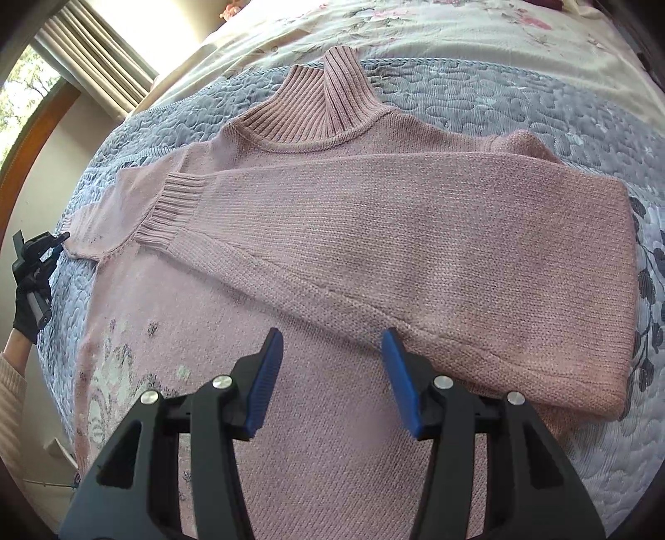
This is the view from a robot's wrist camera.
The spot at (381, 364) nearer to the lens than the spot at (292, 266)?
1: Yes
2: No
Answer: 1: Yes
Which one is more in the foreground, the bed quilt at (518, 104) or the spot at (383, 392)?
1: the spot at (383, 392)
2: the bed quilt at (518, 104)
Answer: 1: the spot at (383, 392)
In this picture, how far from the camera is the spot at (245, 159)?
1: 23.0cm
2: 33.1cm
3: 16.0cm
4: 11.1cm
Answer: 1: 23.0cm
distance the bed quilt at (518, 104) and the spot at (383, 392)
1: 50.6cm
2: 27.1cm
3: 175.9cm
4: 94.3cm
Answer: 2: 27.1cm
